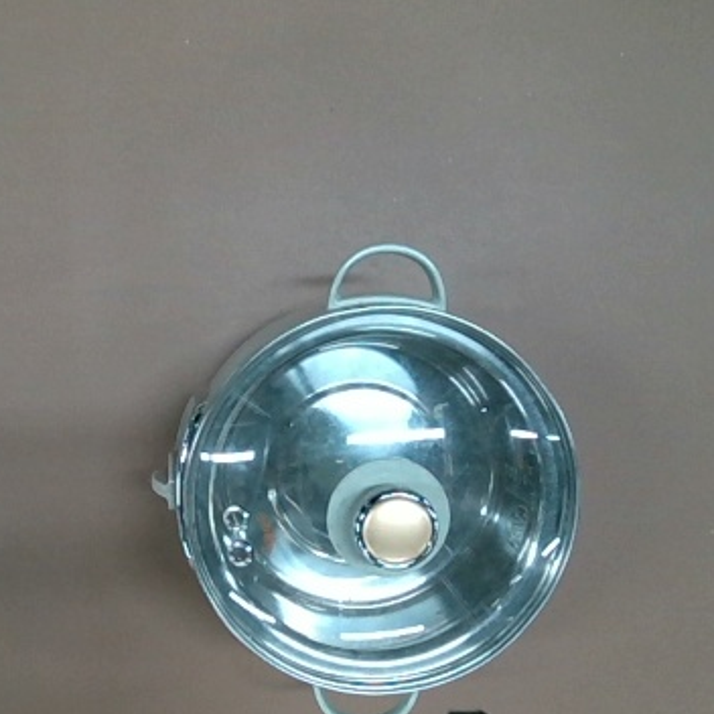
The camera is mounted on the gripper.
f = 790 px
> The steel pot: how wide (mm)? Digits only.
244
